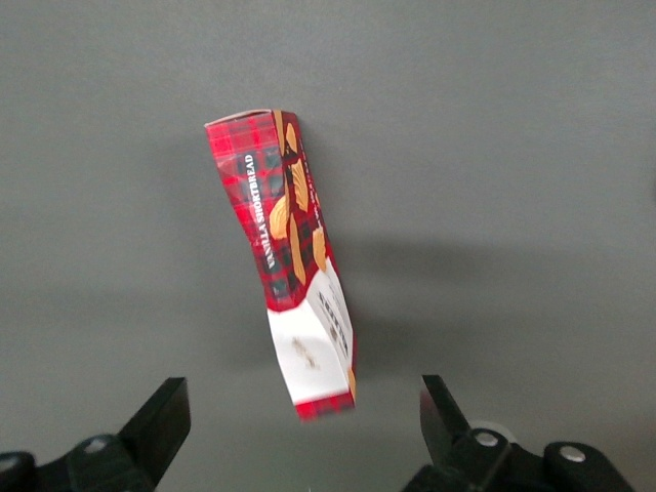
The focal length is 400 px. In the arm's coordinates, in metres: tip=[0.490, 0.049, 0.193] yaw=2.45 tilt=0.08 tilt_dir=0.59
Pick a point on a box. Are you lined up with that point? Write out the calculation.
Box: pixel (292, 261)
Where the gripper would land: (317, 276)
Offset right in the picture ~ -0.014 m
Offset up in the picture ~ 0.021 m
Picture right, in the arm's axes = (cos(yaw), sin(yaw)) = (cos(2.45), sin(2.45)) = (-0.770, 0.638)
Picture up, in the arm's axes = (-sin(yaw), cos(yaw)) = (-0.638, -0.770)
Move = offset right * picture right + offset up * picture up = -0.014 * (-0.770, 0.638) + 0.021 * (-0.638, -0.770) = (-0.003, -0.025) m
New position = tip + move = (0.490, 0.049) + (-0.003, -0.025) = (0.487, 0.024) m
Distance to move = sqrt((-0.003)**2 + (-0.025)**2) = 0.025 m
Lined up (within 0.02 m)? 0.025 >= 0.02, so no
